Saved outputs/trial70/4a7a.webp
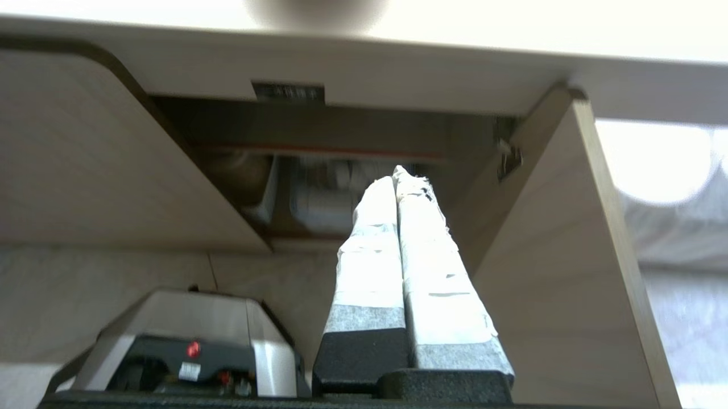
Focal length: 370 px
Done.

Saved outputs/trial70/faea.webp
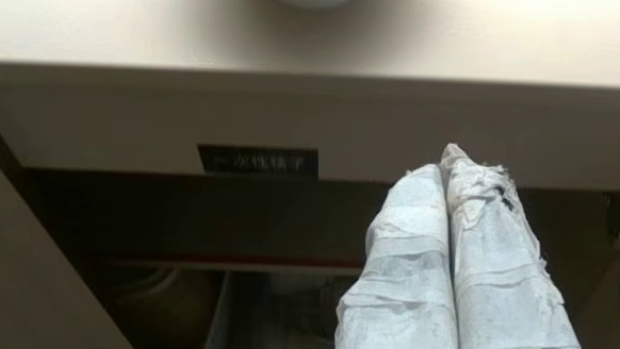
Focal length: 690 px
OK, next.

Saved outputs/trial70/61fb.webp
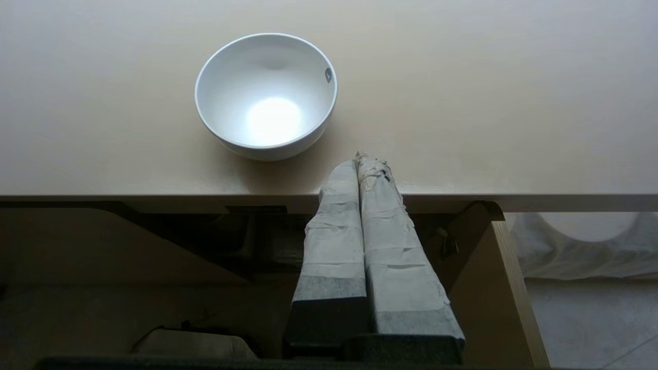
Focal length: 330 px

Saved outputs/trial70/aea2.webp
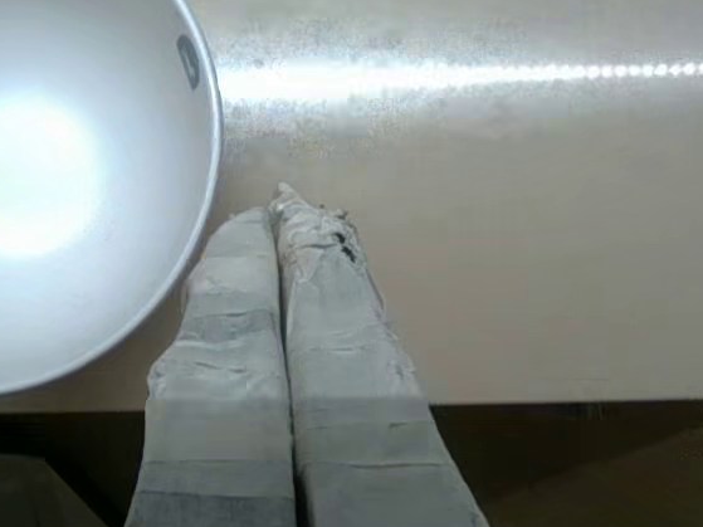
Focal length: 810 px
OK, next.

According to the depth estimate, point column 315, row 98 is 238 millimeters from the camera.
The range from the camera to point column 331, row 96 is 239 millimeters.
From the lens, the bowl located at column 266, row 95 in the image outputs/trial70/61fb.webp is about 319 millimeters away.
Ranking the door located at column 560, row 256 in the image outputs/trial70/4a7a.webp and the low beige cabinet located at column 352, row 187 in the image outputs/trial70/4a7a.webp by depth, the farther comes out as the low beige cabinet.
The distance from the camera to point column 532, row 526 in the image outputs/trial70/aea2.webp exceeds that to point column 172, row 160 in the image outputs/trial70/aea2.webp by 298 millimeters.
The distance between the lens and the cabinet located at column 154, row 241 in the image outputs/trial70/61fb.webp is 500 millimeters.
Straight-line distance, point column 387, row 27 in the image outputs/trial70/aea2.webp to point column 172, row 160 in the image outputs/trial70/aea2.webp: 79 millimeters.
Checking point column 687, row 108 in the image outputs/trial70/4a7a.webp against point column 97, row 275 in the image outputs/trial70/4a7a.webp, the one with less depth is point column 687, row 108 in the image outputs/trial70/4a7a.webp.
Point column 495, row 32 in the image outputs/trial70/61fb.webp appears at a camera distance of 363 millimeters.
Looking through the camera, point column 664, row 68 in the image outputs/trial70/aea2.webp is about 251 millimeters away.
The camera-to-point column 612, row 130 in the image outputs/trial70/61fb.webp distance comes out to 324 millimeters.
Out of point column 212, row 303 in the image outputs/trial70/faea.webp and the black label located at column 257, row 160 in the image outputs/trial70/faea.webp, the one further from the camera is point column 212, row 303 in the image outputs/trial70/faea.webp.
